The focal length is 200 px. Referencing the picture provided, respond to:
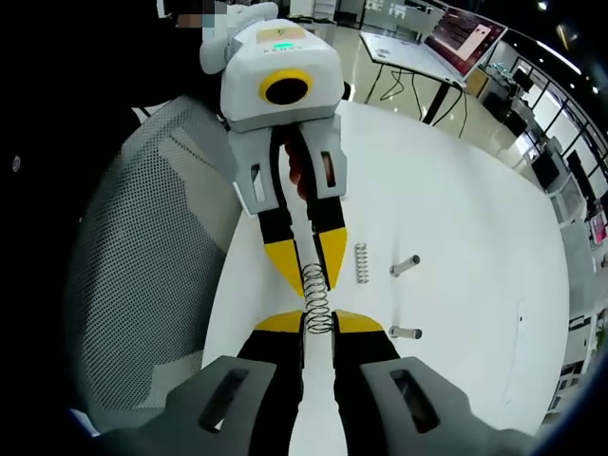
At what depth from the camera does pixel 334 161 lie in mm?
138

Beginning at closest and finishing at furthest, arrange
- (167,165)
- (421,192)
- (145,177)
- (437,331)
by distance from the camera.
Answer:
(145,177) < (167,165) < (437,331) < (421,192)

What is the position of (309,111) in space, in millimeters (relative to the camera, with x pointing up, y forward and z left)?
(73, 116, 2)

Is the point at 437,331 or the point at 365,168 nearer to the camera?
the point at 437,331

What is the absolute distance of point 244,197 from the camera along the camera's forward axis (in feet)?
0.43

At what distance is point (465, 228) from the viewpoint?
29.6 centimetres

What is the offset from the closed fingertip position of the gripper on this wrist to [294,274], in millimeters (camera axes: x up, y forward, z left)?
(26, 16, 16)

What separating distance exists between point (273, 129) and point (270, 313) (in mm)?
198

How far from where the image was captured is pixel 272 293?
9.17 inches

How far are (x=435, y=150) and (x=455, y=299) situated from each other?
1.078 ft

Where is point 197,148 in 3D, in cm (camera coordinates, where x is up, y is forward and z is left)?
(9.9, 21.7, 14.9)

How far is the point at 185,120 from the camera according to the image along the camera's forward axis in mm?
183

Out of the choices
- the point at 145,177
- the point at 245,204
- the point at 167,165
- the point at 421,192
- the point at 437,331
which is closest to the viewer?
the point at 245,204

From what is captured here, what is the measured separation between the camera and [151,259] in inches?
6.81

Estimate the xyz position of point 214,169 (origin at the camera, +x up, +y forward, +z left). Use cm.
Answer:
(8.0, 26.0, 14.1)

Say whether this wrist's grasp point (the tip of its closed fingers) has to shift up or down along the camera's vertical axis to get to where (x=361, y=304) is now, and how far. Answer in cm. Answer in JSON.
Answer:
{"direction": "down", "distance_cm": 3.8}

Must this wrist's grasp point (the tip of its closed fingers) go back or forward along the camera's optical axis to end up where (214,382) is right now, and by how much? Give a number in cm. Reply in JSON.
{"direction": "back", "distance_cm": 8.3}

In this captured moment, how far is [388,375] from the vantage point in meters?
0.05

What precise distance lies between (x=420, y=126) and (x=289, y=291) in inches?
19.03

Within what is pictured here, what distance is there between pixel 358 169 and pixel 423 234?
5.98 inches

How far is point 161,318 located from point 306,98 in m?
0.27

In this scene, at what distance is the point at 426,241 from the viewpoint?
0.28 m

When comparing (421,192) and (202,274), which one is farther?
(421,192)

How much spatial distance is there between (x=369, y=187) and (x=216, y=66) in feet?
0.92

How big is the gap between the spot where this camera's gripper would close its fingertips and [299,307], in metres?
0.11

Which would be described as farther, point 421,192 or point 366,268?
point 421,192

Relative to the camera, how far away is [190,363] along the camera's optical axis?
19.4 centimetres
